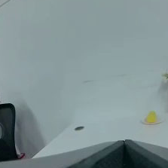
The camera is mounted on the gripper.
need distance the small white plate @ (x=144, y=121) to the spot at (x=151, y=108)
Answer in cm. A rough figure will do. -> About 16 cm apart.
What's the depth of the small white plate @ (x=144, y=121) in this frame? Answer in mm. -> 639 mm from the camera.
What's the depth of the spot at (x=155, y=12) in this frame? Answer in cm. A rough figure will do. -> Around 67 cm.
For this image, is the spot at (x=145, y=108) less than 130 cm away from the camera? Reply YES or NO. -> YES
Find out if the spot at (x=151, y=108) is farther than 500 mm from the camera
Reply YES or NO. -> YES
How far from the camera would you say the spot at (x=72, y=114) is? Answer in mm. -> It's roughly 954 mm from the lens.
